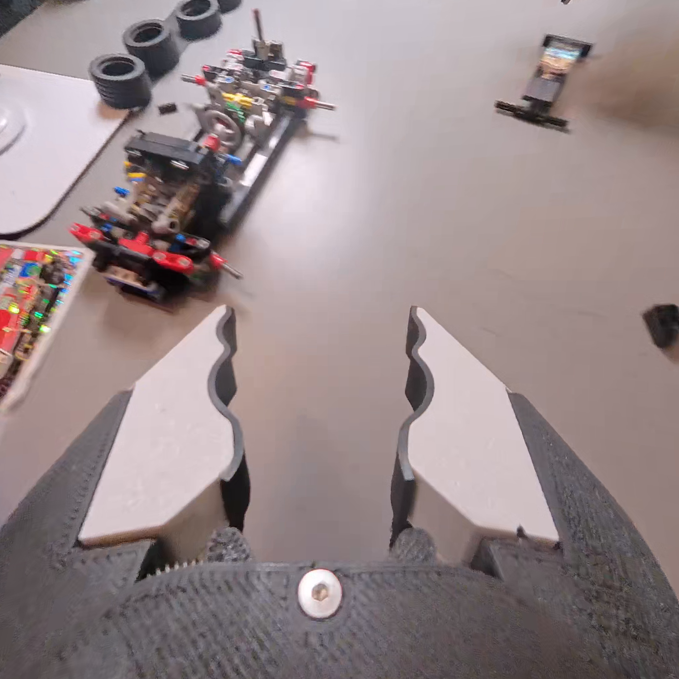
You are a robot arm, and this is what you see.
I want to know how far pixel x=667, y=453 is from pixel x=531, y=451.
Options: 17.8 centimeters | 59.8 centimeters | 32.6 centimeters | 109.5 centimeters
17.8 centimeters
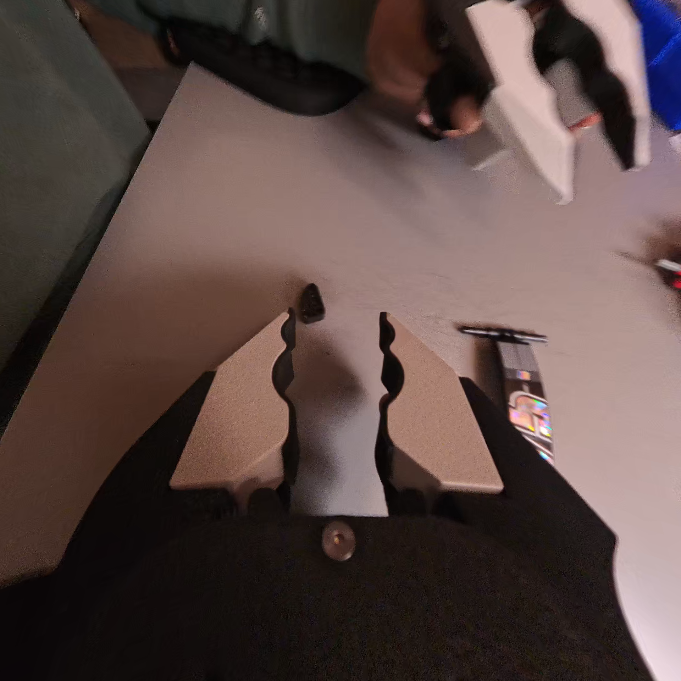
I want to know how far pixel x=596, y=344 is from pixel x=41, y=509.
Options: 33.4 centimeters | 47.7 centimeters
33.4 centimeters
